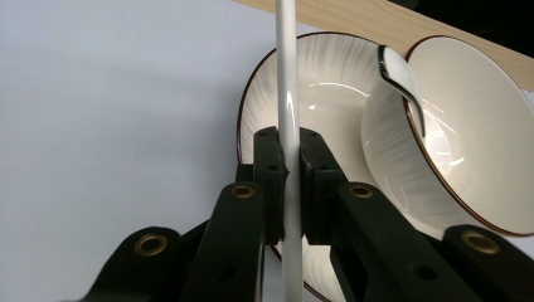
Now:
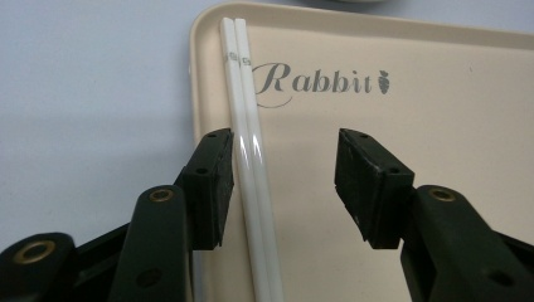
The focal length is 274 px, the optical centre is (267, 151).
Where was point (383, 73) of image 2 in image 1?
out of view
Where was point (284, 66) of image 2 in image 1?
out of view
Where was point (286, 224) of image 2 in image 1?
out of view
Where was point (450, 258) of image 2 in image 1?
on the gripper
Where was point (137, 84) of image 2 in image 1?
out of view
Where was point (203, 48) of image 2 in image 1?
out of view
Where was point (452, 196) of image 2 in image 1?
on the gripper
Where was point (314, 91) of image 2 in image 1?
out of view
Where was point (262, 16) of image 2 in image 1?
out of view
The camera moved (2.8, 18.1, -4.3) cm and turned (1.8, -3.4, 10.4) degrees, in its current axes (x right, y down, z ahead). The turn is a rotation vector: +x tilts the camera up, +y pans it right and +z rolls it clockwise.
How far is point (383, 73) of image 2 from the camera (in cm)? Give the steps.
Match in image 1: out of view, so can't triangulate
Depth by eye ≈ 18.5 cm
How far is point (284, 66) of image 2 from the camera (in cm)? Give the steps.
Match in image 1: out of view, so can't triangulate
Depth by eye ≈ 16.6 cm
